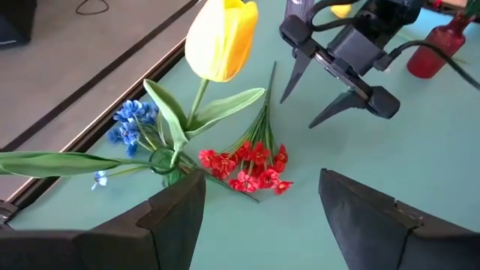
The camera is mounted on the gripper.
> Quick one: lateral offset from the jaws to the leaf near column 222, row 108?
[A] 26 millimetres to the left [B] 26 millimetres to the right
A
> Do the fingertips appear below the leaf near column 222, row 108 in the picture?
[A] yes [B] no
A
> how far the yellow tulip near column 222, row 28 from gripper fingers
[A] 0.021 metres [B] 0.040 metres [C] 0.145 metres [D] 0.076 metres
D
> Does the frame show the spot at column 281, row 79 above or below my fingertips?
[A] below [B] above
B
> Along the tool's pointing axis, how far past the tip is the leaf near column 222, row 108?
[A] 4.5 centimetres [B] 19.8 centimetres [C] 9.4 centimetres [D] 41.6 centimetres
C
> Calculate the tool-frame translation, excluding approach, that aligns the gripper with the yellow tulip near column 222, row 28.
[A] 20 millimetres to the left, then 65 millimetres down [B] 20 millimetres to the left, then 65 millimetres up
B
